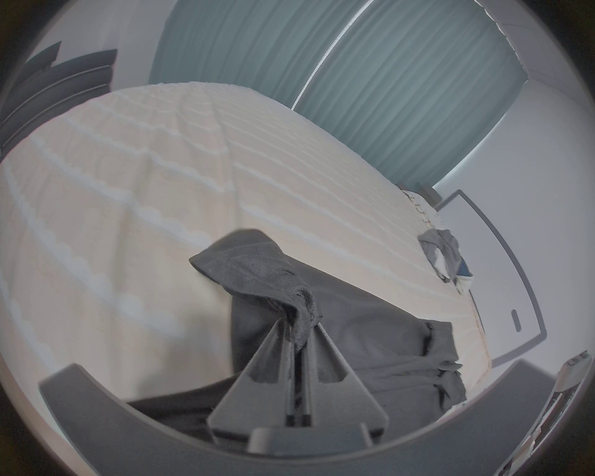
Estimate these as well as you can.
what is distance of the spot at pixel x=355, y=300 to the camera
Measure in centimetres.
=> 17.3 cm
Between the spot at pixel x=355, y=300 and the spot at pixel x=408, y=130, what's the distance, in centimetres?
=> 175.4 cm
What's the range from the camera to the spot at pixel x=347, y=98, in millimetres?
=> 1053 mm
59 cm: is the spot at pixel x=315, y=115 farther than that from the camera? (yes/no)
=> yes
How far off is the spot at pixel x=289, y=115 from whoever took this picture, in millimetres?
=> 734 mm
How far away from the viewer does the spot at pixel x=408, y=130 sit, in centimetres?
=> 114.1 cm
